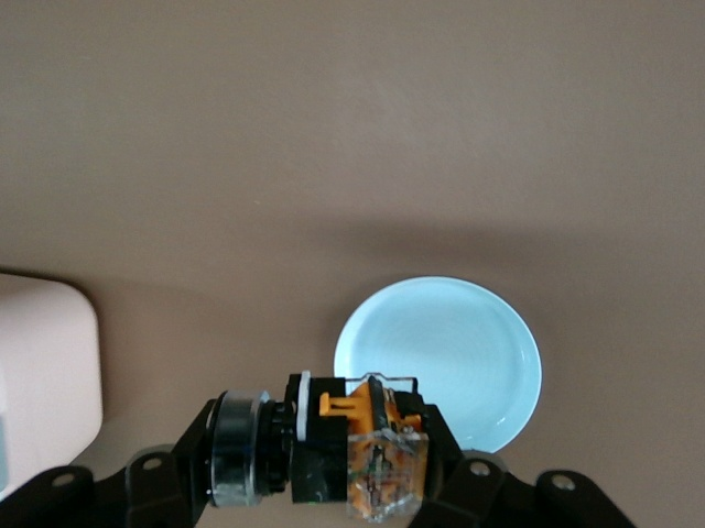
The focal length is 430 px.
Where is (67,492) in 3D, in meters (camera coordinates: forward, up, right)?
(0.098, -0.052, -0.066)

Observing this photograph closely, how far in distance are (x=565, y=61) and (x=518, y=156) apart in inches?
3.16

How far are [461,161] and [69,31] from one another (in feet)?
1.253

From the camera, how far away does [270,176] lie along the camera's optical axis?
0.393 metres

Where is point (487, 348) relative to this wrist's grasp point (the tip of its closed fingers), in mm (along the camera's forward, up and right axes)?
(226, -16, 132)

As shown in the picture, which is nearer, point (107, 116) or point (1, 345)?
point (1, 345)

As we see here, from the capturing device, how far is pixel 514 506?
0.337 feet

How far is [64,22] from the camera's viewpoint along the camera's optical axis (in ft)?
1.296

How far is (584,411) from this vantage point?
390 millimetres

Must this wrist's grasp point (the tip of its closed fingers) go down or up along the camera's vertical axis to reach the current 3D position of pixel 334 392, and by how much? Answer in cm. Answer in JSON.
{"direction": "up", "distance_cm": 1.8}

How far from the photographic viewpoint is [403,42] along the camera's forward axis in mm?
352

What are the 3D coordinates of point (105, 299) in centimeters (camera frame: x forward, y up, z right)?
(44.8, -3.6, -26.5)

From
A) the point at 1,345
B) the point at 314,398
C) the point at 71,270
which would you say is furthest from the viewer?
the point at 71,270

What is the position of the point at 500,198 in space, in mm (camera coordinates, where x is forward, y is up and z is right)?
(364, 58, 125)

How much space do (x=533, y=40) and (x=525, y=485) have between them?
1.119 feet

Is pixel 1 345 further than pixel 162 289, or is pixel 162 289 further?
pixel 162 289

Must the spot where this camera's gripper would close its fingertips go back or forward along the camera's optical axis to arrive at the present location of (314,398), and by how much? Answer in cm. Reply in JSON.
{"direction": "back", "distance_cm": 2.8}

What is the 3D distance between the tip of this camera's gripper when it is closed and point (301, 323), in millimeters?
257

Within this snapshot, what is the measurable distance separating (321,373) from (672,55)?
0.399 metres

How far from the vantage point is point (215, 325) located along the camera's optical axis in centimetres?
43.3

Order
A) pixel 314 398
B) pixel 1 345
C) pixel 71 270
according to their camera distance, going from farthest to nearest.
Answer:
1. pixel 71 270
2. pixel 1 345
3. pixel 314 398

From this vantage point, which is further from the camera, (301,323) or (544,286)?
(301,323)

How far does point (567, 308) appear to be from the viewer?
0.374 m

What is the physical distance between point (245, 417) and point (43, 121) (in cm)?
44.3

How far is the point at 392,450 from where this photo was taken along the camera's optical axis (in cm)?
12.4

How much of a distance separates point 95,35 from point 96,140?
3.71 inches

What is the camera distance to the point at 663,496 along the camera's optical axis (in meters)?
0.394
